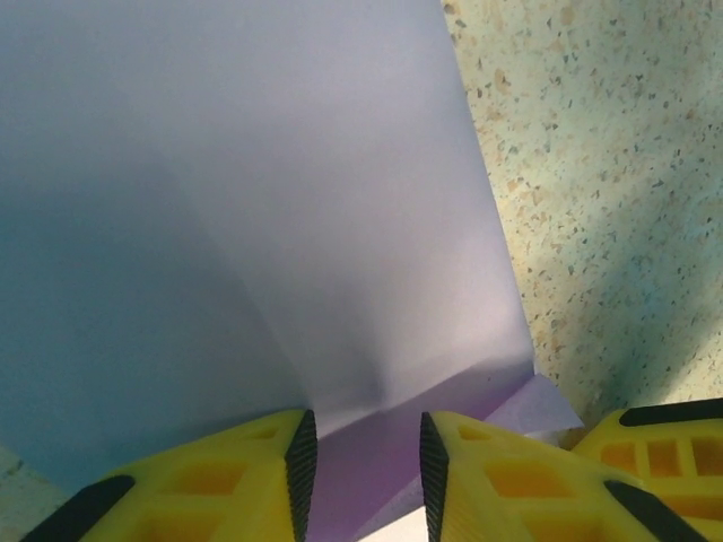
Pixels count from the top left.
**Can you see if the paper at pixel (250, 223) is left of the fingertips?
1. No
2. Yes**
2.

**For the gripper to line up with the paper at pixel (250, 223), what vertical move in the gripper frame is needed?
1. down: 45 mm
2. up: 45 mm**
2.

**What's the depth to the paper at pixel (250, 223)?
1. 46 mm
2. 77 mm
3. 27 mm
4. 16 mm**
2.

